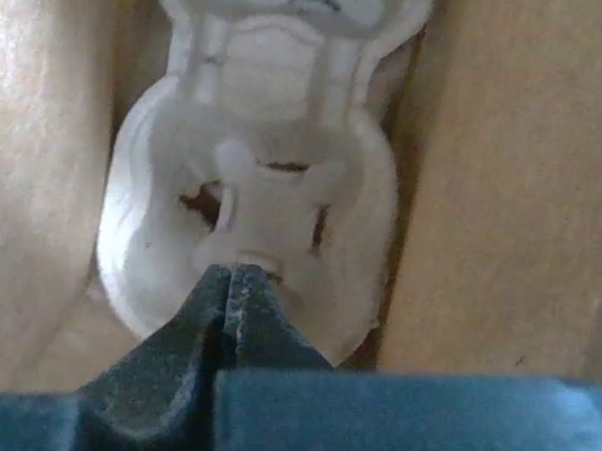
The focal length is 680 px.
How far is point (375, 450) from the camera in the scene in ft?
0.105

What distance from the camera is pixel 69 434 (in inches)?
1.33

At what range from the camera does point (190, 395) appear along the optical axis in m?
0.077

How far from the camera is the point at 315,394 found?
0.112 ft

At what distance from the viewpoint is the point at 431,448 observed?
32 mm

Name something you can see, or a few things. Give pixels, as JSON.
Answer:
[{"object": "pulp cup carrier", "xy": [266, 154]}]

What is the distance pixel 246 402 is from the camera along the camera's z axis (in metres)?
0.034

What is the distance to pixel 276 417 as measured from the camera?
3.3cm
